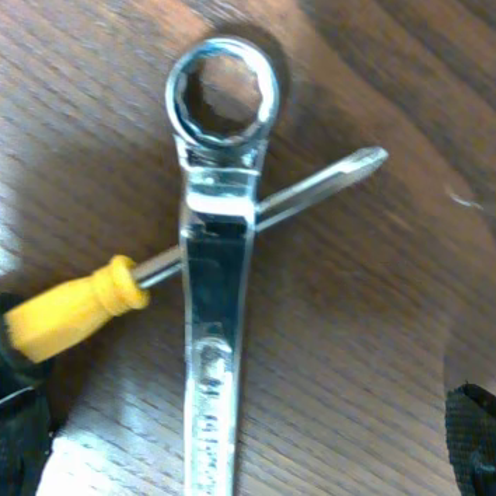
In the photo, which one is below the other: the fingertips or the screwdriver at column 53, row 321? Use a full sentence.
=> The fingertips appear below the screwdriver at column 53, row 321 in the photo.
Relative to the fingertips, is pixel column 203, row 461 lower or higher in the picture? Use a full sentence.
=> Pixel column 203, row 461 is lower in the picture.
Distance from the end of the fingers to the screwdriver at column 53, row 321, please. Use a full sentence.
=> The gap between the jaw tips and the screwdriver at column 53, row 321 is about 1.7 in.
